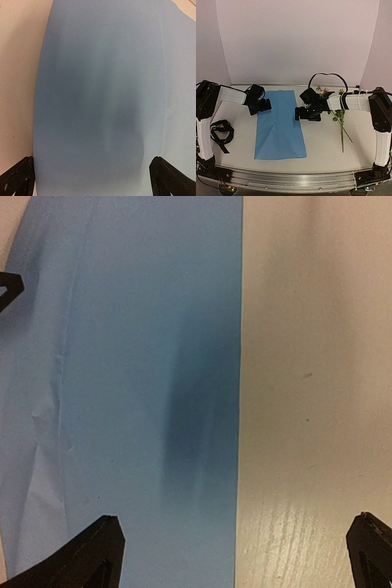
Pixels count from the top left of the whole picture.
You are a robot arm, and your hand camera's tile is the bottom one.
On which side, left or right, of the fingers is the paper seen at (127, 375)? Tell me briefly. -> From the hand's current position, the paper seen at (127, 375) is to the left.
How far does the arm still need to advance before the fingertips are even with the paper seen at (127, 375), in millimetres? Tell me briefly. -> The approach-axis offset between the TCP and the paper seen at (127, 375) is 103 millimetres.
